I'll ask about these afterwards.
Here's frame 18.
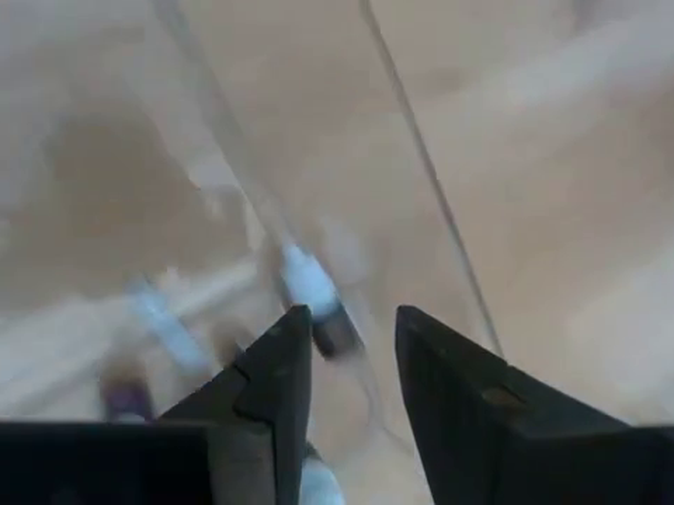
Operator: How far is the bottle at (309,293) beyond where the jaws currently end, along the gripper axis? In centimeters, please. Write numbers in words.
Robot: six centimetres
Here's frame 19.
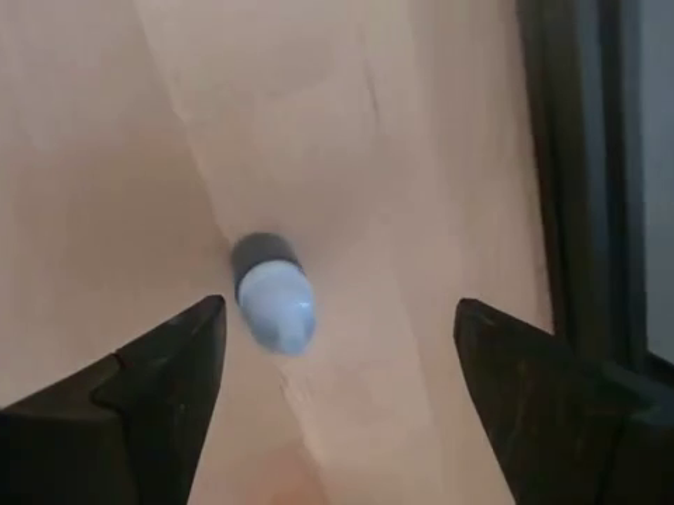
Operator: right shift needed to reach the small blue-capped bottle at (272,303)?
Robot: nope
